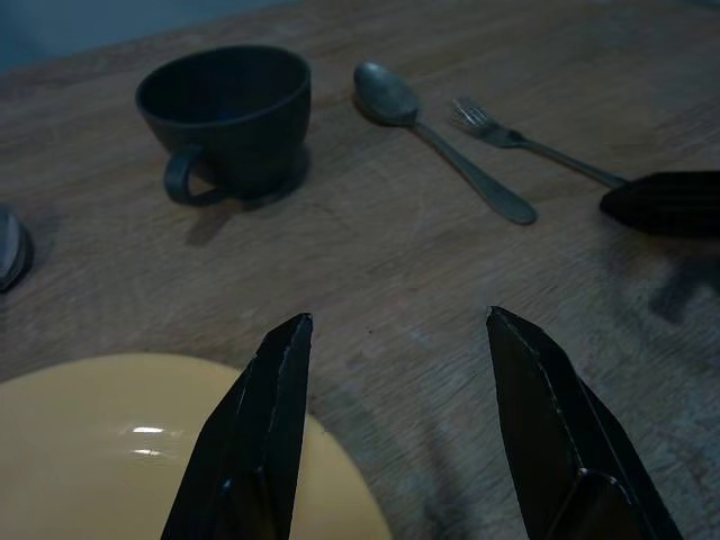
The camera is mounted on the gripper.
[request] I'm trying to figure out if the round yellow plate seen at <135, 461> or pixel <401, 116> is closer to the camera. Which?
[reply] round yellow plate seen at <135, 461>
[request] Estimate how far pixel <165, 98> lies from the round yellow plate seen at <135, 461> in the physical scene. Use millimeters. Just the number.
[reply] 208
[request] is pixel <69, 519> more distant from the lens than pixel <407, 196>
Reply YES or NO.
[reply] NO.
[request] From where this photo was taken, how far away is pixel <215, 347> in millimeters? Just the number.
[reply] 222
[request] Of pixel <461, 266> and pixel <593, 518>, which is a longer way from the camera?
[reply] pixel <461, 266>
